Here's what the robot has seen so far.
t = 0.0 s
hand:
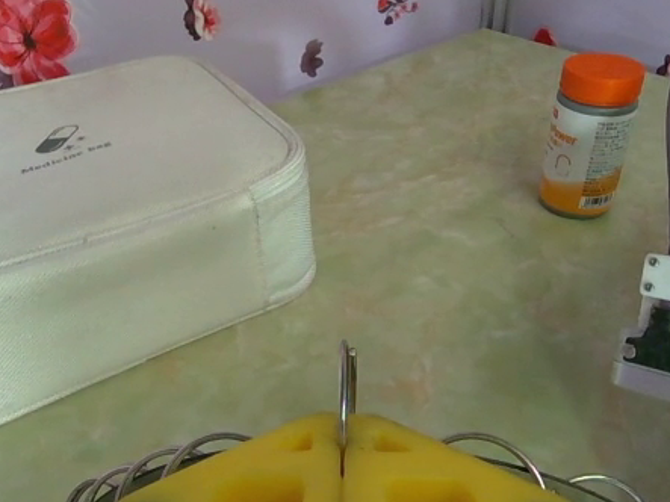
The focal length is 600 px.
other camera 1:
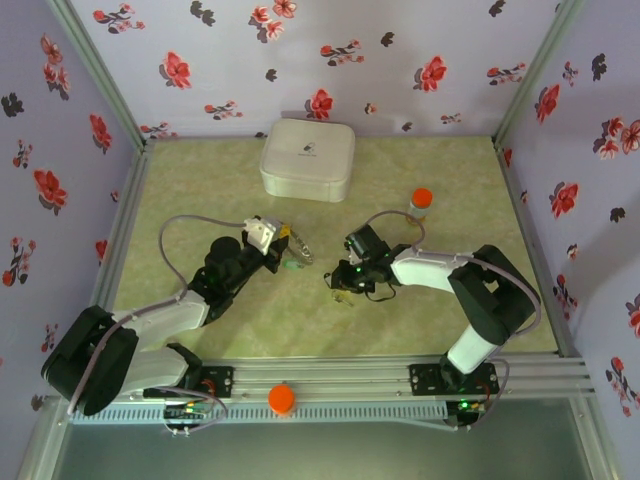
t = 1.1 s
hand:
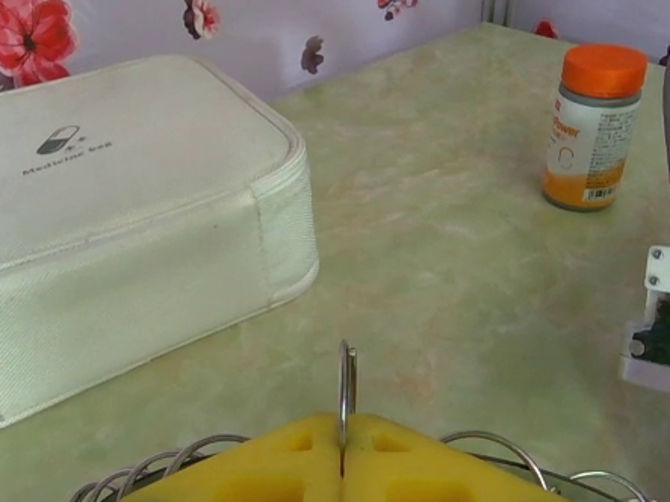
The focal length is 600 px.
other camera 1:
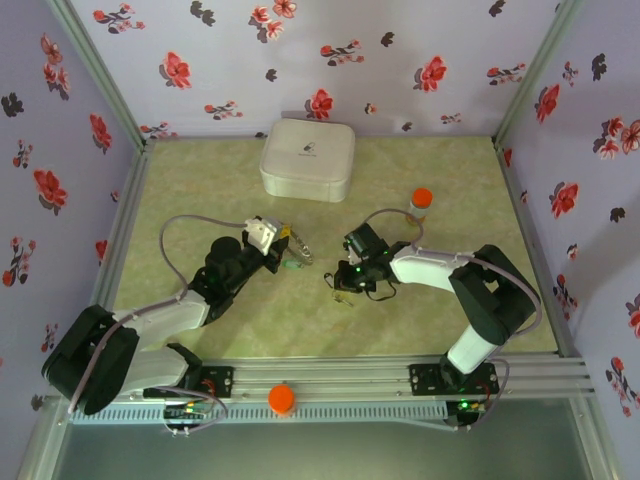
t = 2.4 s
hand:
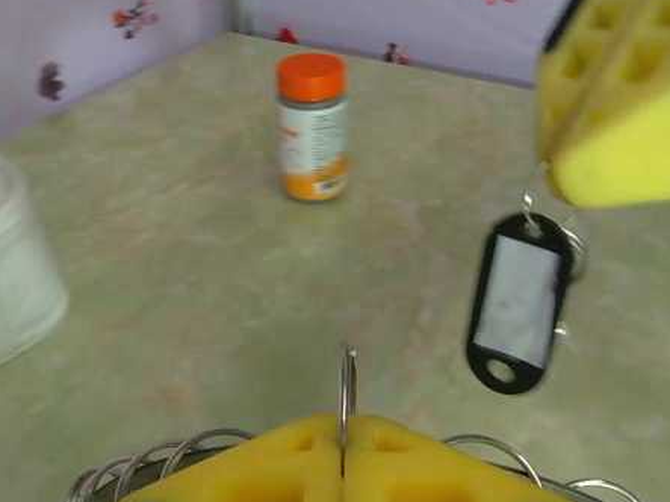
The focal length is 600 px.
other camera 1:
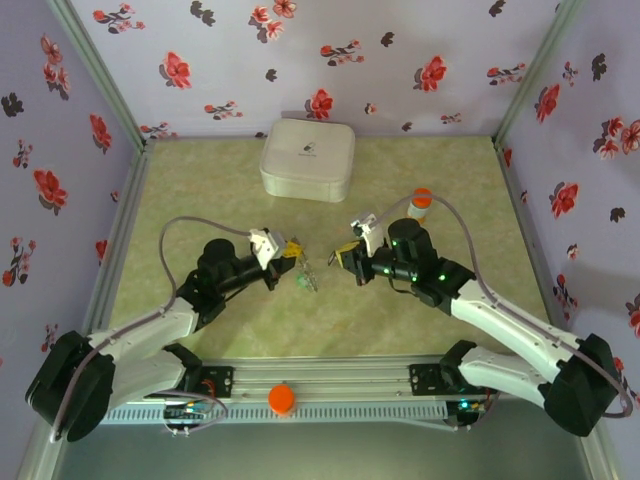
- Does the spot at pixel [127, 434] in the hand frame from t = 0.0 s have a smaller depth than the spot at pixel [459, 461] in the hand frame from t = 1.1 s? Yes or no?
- No.
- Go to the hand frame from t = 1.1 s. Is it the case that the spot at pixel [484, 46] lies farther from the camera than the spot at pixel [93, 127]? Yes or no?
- Yes.
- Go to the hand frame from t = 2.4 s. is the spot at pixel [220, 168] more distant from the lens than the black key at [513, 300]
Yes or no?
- Yes.
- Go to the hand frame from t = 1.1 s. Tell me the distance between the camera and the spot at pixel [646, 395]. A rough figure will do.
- Around 12 in.
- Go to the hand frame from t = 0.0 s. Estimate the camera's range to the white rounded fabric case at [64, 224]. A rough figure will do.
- Around 12 in.
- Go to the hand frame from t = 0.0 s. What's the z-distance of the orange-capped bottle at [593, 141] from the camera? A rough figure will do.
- Around 16 in.
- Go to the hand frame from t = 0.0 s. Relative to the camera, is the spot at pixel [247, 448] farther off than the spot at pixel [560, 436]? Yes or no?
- No.
